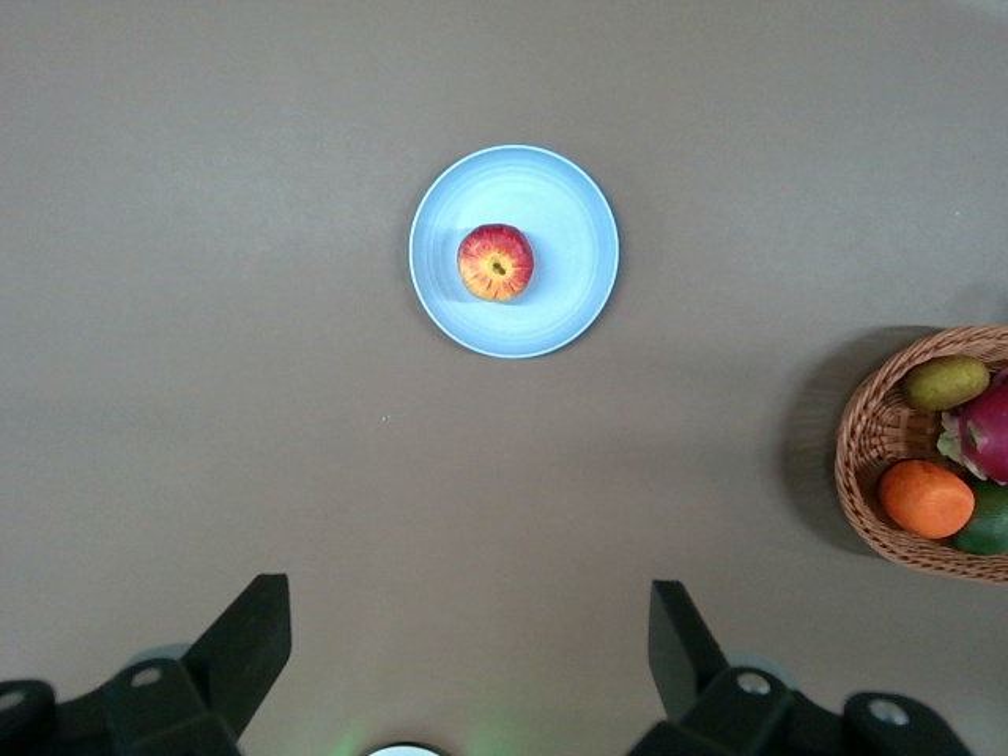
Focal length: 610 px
> On a crowded shelf, which would be easier to squeeze into a gap, the blue plate at x=523, y=188 or the apple at x=495, y=251?
The apple
> Which would you need a bigger bag to carry, the orange at x=922, y=495 or the blue plate at x=523, y=188?
The blue plate
> To correct an aim that landed on the apple at x=495, y=251 when the orange at x=922, y=495 was the target, which way in the image should it move, left or right?
Right
> Splitting the picture with one vertical line so the apple at x=495, y=251 and the orange at x=922, y=495 land on different sides, which side gets the apple at x=495, y=251: right or left?
Left
> Calling sorted(objects, key=lambda o: o.y) on pixel coordinates with y pointing down, which is last, the orange at x=922, y=495 or the apple at x=495, y=251?
The orange
> Suppose the wrist-camera picture is spun 180 degrees. Of the apple at x=495, y=251 or the orange at x=922, y=495, which ends up closer to the image's top?
The orange
